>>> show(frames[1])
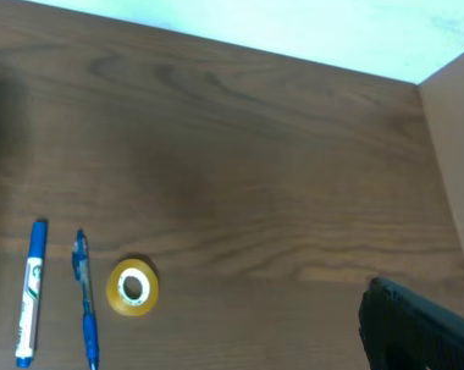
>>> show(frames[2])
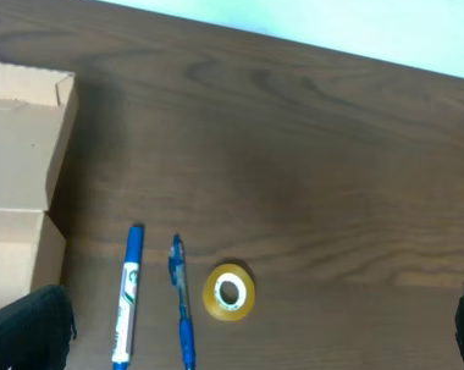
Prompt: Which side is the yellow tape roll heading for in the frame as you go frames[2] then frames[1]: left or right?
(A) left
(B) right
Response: A

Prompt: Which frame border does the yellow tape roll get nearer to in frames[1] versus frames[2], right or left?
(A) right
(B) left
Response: B

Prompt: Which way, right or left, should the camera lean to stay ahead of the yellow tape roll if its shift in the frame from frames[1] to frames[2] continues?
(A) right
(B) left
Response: A

